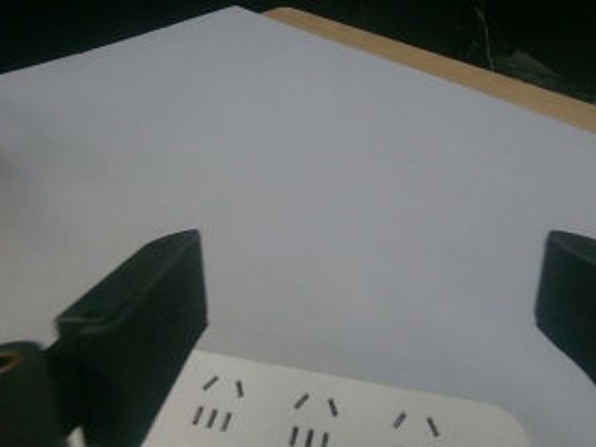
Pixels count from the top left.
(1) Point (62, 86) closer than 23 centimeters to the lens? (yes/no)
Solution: no
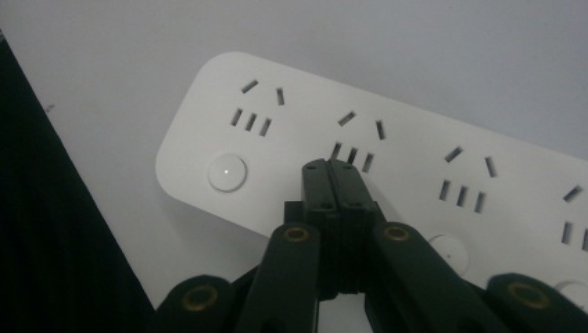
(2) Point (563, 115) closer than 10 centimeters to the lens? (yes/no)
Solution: no
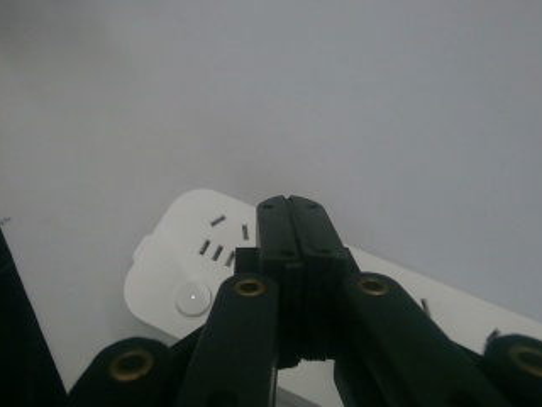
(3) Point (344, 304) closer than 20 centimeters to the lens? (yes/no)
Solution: yes
